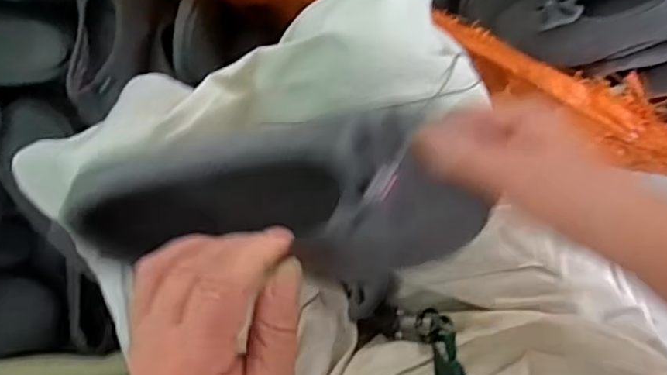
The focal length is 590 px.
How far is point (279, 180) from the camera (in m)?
0.296
